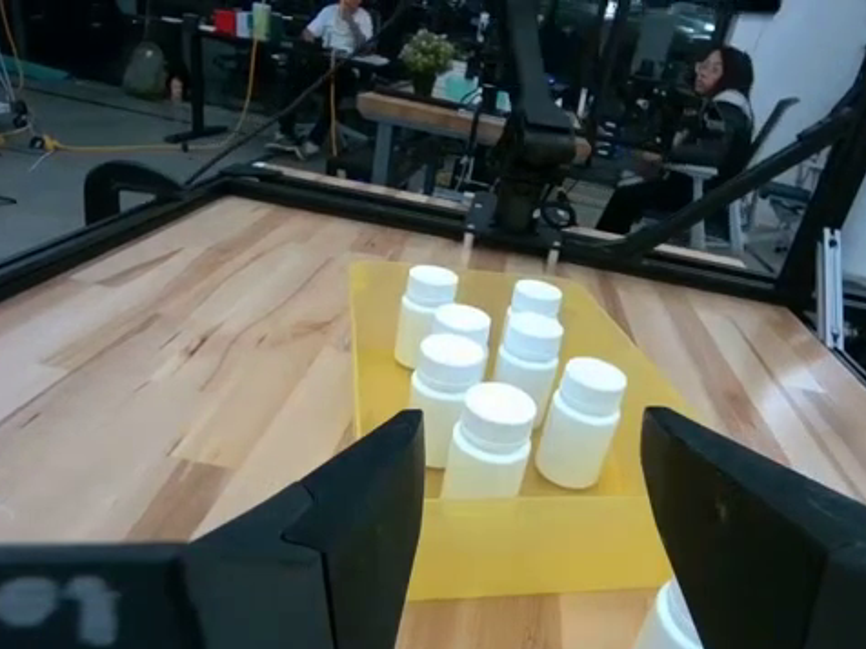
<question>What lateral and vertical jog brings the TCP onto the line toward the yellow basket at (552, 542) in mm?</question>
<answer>right by 18 millimeters, then down by 118 millimeters</answer>
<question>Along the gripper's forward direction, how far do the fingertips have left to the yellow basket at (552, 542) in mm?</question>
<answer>114 millimeters</answer>
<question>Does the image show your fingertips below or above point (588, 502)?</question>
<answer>above</answer>
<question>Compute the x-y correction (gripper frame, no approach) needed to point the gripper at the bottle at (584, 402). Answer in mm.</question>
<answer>right by 43 millimeters, then down by 91 millimeters</answer>
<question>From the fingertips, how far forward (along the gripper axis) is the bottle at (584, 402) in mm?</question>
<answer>196 millimeters</answer>
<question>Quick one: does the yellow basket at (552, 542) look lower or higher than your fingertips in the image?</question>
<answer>lower</answer>
